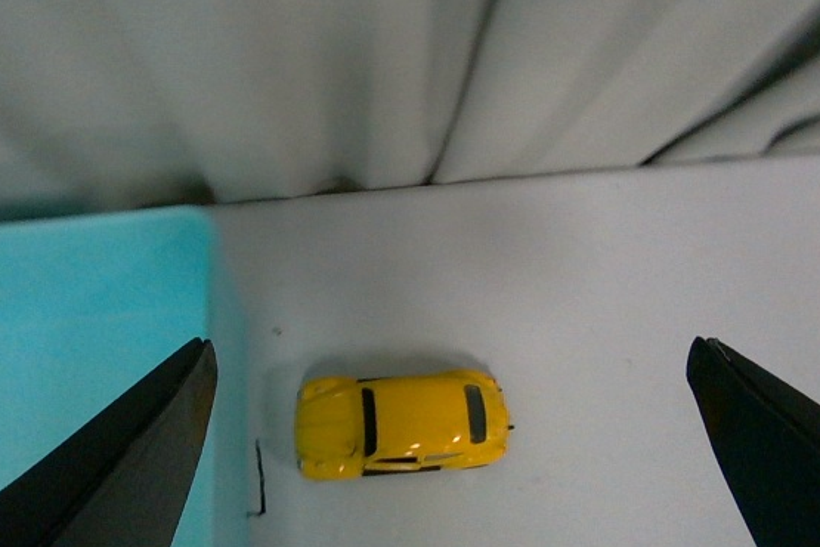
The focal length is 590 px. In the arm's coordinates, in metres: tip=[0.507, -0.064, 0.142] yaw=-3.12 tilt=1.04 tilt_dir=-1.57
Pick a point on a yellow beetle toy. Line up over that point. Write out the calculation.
Yellow beetle toy: at (401, 423)
Where the gripper would land: (391, 472)
Offset right in the image ~ 0.003 m
Offset up in the image ~ 0.019 m
Image right, in the arm's axes = (cos(yaw), sin(yaw)) = (cos(-3.12), sin(-3.12)) = (-1.000, -0.022)
Image up, in the arm's axes = (-sin(yaw), cos(yaw)) = (0.022, -1.000)
Move = offset right * image right + offset up * image up = 0.003 * (-1.000, -0.022) + 0.019 * (0.022, -1.000) = (-0.003, -0.019) m
New position = tip + move = (0.507, -0.064) + (-0.003, -0.019) = (0.504, -0.083) m
Length of the move = sqrt((-0.003)**2 + (-0.019)**2) = 0.019 m
Already lined up (within 0.02 m)? 0.019 < 0.02, so yes
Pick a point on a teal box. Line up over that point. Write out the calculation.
Teal box: at (52, 342)
Where the gripper would land: (391, 472)
Offset right in the image ~ -0.175 m
Offset up in the image ~ 0.062 m
Image right, in the arm's axes = (cos(yaw), sin(yaw)) = (cos(-3.12), sin(-3.12)) = (-1.000, -0.022)
Image up, in the arm's axes = (-sin(yaw), cos(yaw)) = (0.022, -1.000)
Move = offset right * image right + offset up * image up = -0.175 * (-1.000, -0.022) + 0.062 * (0.022, -1.000) = (0.176, -0.058) m
New position = tip + move = (0.507, -0.064) + (0.176, -0.058) = (0.683, -0.122) m
Length of the move = sqrt(0.176**2 + (-0.058)**2) = 0.185 m
Already lined up (within 0.02 m)? 0.185 >= 0.02, so no
